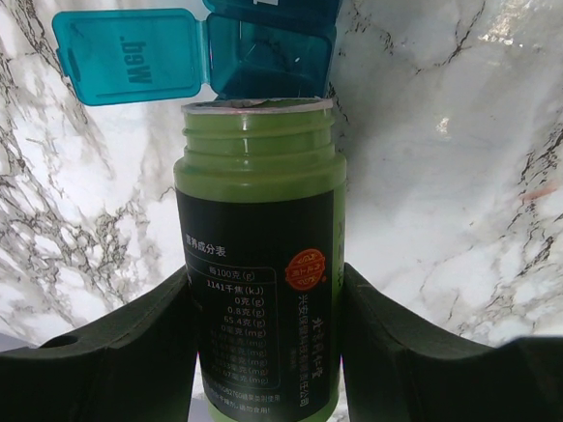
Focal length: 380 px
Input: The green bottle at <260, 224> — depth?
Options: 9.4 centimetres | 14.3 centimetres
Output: 9.4 centimetres
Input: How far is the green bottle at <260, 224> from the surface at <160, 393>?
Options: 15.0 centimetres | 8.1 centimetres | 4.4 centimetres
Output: 4.4 centimetres
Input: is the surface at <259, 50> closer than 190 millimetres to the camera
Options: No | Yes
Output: Yes
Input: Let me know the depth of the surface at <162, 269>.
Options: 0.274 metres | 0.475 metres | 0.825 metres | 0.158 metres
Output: 0.274 metres
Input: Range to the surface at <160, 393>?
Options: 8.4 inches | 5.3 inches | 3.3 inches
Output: 3.3 inches
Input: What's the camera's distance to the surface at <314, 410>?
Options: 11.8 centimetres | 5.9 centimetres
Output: 11.8 centimetres
